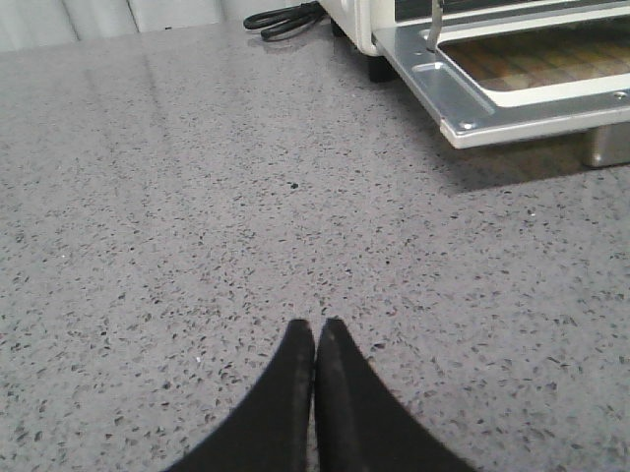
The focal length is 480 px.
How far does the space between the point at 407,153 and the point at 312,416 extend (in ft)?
0.62

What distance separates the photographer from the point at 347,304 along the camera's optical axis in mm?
187

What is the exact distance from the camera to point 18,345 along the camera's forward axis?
18.8 cm

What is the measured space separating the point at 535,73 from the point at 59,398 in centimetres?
34.6

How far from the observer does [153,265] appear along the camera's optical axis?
0.718 feet

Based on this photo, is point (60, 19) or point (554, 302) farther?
point (60, 19)

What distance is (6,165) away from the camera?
32.3 cm

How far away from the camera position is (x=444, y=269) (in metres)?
0.20

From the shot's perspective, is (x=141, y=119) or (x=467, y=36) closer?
(x=467, y=36)

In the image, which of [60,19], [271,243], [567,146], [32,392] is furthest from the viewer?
[60,19]

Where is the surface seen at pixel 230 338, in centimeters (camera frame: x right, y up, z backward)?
(-3.1, -4.5, -17.9)

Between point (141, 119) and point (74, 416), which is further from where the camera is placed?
point (141, 119)

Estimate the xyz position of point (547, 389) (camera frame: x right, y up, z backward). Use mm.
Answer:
(71, -53, -149)

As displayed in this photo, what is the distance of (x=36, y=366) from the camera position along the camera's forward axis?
0.18m

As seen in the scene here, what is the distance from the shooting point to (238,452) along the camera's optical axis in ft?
0.21

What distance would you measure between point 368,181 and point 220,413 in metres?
0.14

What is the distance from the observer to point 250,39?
20.40 inches

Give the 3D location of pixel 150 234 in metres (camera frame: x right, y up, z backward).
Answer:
(-0.081, -0.009, -0.239)

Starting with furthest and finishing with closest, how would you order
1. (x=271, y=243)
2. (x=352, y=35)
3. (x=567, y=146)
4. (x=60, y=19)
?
(x=60, y=19) → (x=352, y=35) → (x=567, y=146) → (x=271, y=243)

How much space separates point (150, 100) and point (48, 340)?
25.3cm

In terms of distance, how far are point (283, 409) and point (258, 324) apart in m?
0.11

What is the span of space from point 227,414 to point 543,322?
0.11 meters

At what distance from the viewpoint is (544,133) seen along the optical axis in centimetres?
22.1
